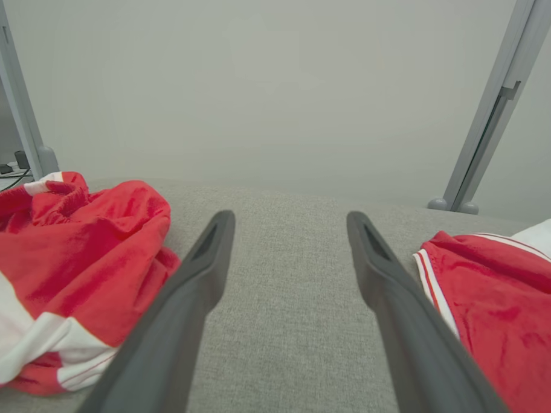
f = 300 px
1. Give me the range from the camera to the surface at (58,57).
24.6 inches
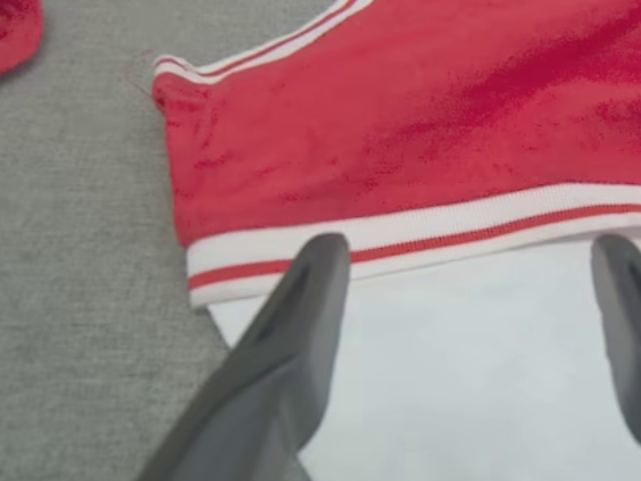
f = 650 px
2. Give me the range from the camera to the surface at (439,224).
7.1 inches
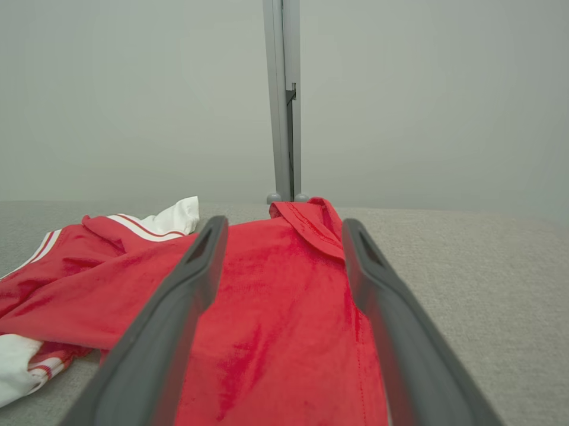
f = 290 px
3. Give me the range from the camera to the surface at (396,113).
22.8 inches
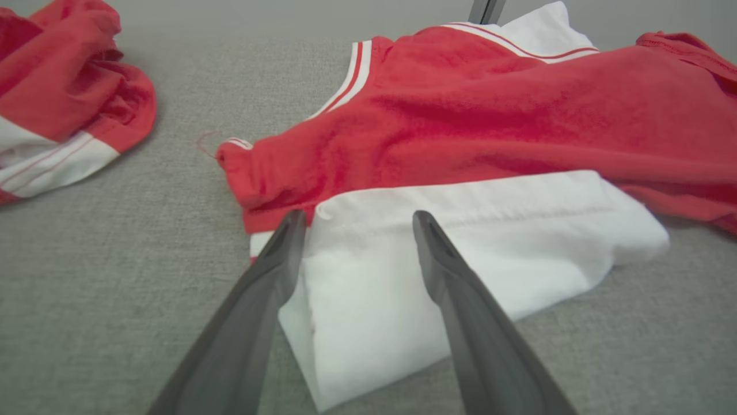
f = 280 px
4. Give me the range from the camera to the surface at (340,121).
5.0 inches
